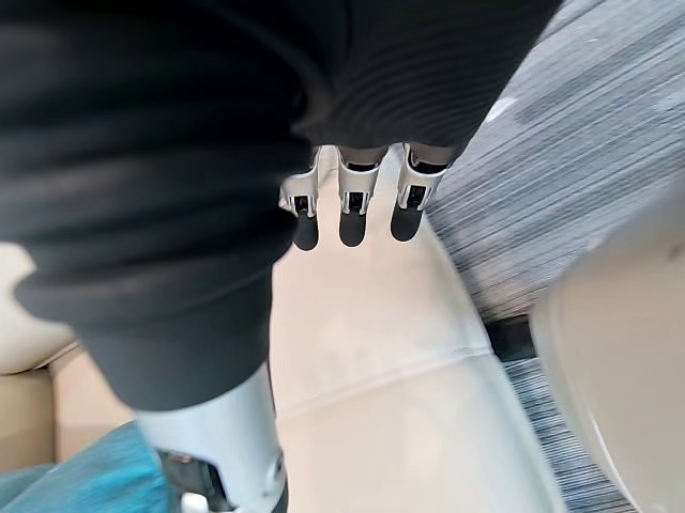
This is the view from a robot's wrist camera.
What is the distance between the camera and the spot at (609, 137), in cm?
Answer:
It's about 49.2 cm away.
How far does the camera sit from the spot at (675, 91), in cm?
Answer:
Approximately 45.7 cm.
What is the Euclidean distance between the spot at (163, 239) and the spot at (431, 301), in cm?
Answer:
Looks like 31.1 cm.
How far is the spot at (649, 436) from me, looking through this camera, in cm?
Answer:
About 16.0 cm from the camera.
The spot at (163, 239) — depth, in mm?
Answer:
Its depth is about 49 mm.
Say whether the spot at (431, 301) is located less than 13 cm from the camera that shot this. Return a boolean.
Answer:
false
